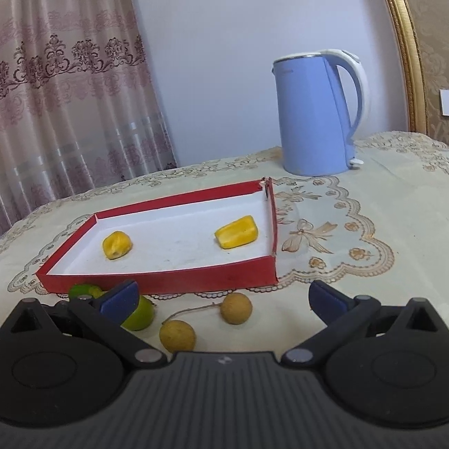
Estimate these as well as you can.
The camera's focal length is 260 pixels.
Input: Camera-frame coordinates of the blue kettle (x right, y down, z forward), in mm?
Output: [168, -157, 424]
